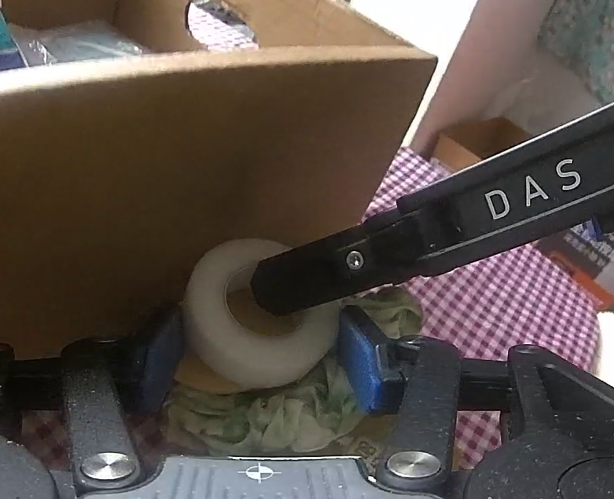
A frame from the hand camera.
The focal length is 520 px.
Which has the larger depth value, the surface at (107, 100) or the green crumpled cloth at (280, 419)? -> the green crumpled cloth at (280, 419)
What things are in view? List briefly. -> Gripper, whitish roll, cardboard boxes, greenish cloth, checked tablecloth, black arm
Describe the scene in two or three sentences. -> A gripper with blue pads is positioned around a whitish roll of what looks like tape, in front of a brown cardboard box. A crumpled greenish cloth lies beneath it on a checked tablecloth. A black arm with lettering on it reaches in from the right, and more boxes are in the background.
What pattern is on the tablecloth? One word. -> Checked
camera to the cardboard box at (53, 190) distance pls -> 10.7 cm
